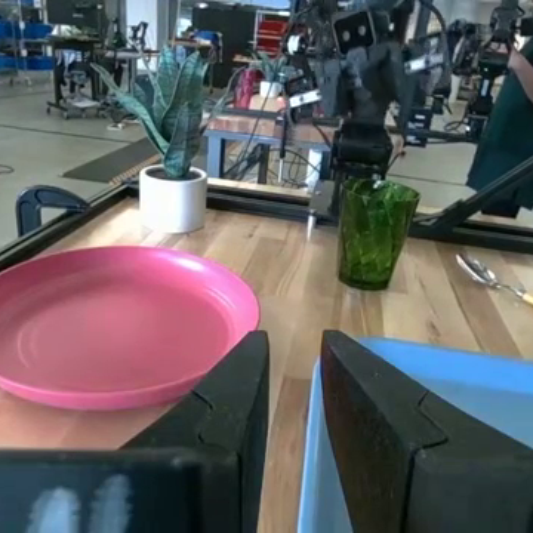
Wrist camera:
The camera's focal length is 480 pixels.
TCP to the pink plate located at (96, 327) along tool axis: 12 in
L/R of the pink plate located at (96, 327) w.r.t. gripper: left
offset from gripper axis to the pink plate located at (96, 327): left 6 in, down 6 in
